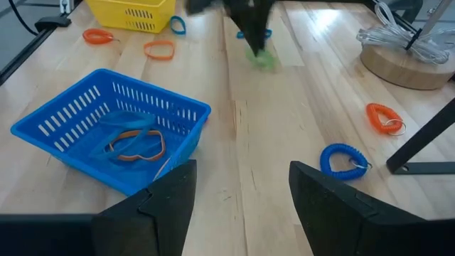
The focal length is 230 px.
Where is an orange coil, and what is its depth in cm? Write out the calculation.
Pixel: (375, 109)
Edges: (368, 103), (396, 131)
Span in the image = sqrt((396 - 368)**2 + (131 - 103)**2) = 40 px
Actual span ~ 5.2 cm
Distance from the camera = focal length * actual span / span in the image = 230 * 5.2 / 40 = 29.9 cm
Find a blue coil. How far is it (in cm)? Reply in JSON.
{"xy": [338, 148], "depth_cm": 27.3}
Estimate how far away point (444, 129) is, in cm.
20.1
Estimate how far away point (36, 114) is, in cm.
22.1
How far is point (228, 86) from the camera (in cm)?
35.4
